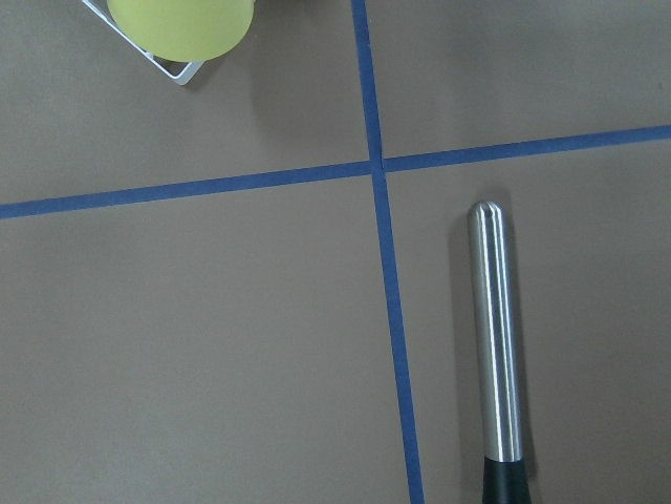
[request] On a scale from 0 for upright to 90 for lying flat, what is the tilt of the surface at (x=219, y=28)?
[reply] 16 degrees
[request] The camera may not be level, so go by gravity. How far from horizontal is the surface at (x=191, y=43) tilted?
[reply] 67 degrees
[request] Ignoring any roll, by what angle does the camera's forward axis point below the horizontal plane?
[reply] 89 degrees
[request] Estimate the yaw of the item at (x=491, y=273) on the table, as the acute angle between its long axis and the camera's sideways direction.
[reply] 86 degrees
